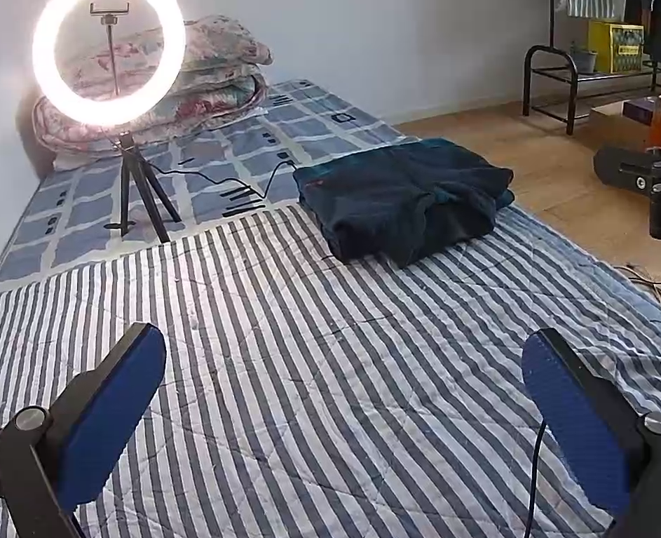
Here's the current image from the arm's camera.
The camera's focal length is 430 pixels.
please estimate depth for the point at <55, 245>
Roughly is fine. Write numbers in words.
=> Seven hundred eighty-six millimetres
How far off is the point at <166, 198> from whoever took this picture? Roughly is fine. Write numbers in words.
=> Seven hundred eighty-nine millimetres
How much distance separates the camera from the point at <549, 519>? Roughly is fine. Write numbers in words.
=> Two hundred eighty millimetres
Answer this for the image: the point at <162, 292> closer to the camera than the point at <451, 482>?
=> No
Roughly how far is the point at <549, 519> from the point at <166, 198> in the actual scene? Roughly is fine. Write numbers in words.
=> Seven hundred eighty-five millimetres
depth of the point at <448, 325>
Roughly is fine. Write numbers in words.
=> Five hundred seventeen millimetres
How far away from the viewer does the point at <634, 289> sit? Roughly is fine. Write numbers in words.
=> Five hundred thirty-three millimetres
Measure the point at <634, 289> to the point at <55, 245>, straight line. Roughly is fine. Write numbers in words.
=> One thousand sixty-four millimetres
